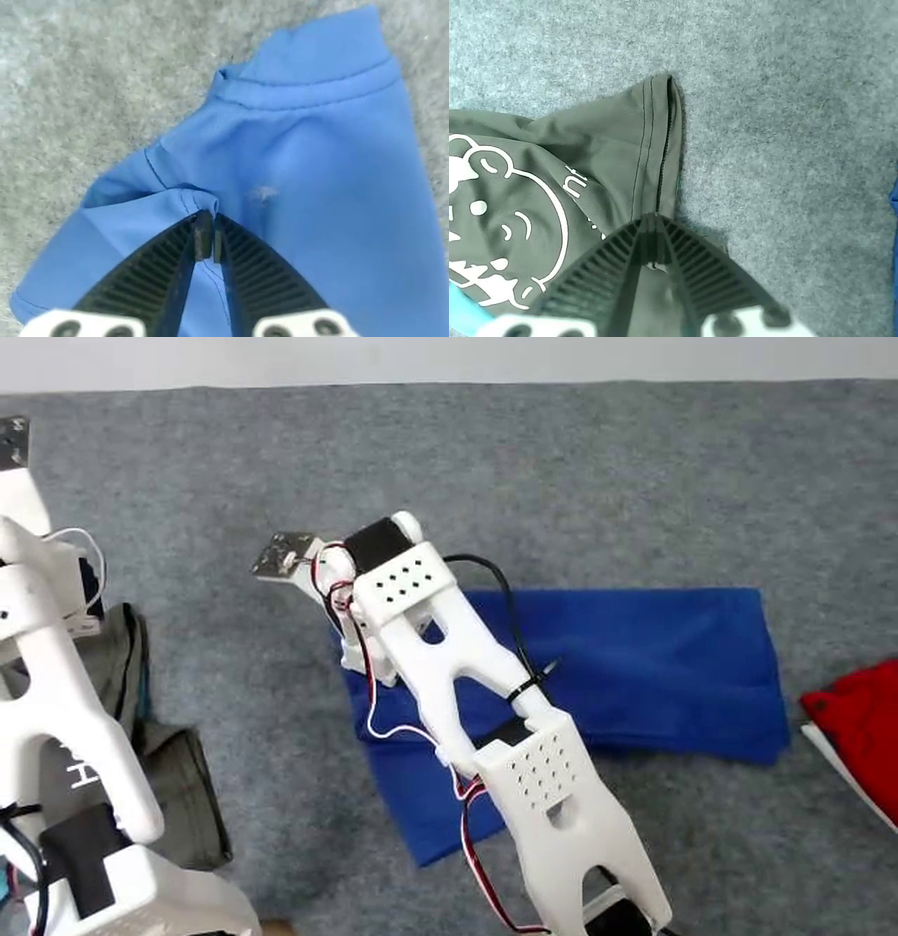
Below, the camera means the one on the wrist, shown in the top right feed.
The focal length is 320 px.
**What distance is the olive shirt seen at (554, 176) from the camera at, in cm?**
Close to 21.5 centimetres.

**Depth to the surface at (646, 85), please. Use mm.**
The surface at (646, 85) sits about 225 millimetres away.

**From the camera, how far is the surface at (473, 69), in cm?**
Somewhere near 24.6 centimetres.

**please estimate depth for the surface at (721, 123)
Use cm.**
Around 23.7 centimetres.

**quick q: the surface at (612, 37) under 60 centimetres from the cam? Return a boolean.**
true

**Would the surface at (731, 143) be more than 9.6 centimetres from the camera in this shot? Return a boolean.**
true

